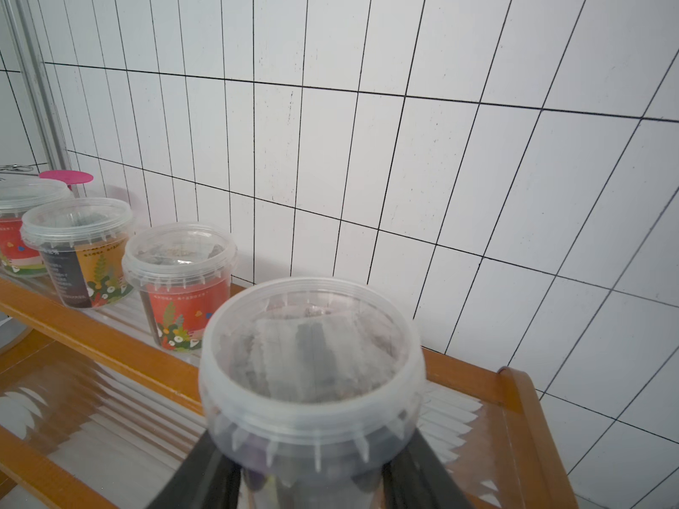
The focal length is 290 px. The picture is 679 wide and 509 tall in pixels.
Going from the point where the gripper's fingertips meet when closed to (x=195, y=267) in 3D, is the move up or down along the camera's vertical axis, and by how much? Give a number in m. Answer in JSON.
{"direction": "up", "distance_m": 0.043}

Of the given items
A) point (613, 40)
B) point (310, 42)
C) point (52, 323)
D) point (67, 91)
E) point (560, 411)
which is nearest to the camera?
point (52, 323)

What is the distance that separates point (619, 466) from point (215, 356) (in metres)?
0.586

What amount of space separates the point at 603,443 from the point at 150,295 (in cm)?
57.3

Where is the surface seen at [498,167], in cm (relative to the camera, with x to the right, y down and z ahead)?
(17.8, -9.2, 34.3)

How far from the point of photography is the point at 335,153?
39.6 cm

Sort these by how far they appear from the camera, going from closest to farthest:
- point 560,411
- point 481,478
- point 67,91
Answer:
point 481,478
point 560,411
point 67,91

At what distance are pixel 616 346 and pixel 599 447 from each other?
155mm

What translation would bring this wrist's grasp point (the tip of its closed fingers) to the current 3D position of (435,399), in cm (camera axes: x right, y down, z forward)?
(6.9, 3.6, 9.5)

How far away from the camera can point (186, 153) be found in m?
0.483

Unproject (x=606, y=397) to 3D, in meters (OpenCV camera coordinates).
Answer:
(0.334, 0.168, 0.396)

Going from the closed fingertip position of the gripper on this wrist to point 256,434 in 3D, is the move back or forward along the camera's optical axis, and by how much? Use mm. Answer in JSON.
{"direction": "back", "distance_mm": 30}

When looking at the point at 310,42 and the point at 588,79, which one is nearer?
the point at 588,79

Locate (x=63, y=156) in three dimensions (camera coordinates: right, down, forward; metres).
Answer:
(-0.640, -0.211, 0.597)

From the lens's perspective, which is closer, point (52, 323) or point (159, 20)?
point (52, 323)

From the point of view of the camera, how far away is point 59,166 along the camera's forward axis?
23.26 inches

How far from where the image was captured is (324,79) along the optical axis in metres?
0.365

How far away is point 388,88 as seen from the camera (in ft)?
1.136

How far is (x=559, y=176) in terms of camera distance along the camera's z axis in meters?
0.328

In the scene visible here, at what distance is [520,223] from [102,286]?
0.425 meters

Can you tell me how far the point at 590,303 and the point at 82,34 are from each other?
2.846 feet

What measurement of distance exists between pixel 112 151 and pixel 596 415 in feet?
2.976

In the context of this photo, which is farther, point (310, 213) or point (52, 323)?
point (310, 213)

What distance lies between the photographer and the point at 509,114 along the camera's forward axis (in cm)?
32.2

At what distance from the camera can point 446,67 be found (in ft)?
1.059

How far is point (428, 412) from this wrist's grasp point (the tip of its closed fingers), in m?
0.114

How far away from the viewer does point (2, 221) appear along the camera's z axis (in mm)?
198
